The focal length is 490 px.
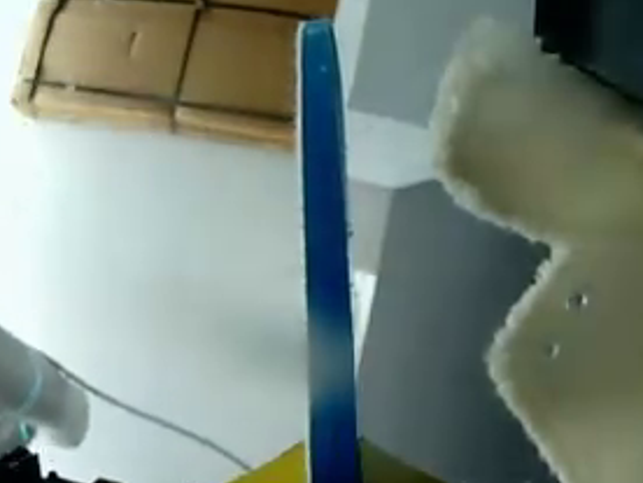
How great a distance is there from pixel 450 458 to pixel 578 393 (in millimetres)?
271

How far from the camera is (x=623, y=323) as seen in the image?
0.134 m

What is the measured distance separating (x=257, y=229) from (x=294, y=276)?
18.8 cm

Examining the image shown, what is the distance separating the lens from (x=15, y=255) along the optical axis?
4.758 feet

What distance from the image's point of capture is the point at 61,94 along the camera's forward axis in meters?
1.384

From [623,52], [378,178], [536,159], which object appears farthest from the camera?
[378,178]

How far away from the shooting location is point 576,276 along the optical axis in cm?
13.5

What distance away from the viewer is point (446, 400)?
0.410m

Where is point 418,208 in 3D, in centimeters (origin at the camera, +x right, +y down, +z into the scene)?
(11.9, -4.1, 60.4)

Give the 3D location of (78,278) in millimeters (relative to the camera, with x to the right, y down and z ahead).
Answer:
(-799, 113, 1481)

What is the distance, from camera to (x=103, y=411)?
1.486m

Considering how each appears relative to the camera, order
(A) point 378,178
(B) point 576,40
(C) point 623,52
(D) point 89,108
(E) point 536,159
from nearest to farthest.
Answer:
(E) point 536,159 → (C) point 623,52 → (B) point 576,40 → (A) point 378,178 → (D) point 89,108

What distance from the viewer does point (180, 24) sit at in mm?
1410

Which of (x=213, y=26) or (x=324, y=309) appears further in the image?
(x=213, y=26)

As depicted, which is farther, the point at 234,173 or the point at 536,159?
the point at 234,173

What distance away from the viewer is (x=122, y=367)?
150.1cm

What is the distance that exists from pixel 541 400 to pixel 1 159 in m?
1.792

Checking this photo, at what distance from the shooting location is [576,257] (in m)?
0.134

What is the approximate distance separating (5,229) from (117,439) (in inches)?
32.10

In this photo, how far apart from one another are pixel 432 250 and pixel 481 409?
0.220m

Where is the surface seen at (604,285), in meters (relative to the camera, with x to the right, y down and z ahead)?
(0.087, 0.013, 0.134)

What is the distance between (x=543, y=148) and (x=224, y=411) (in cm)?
158.8

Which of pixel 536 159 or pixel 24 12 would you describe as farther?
pixel 24 12
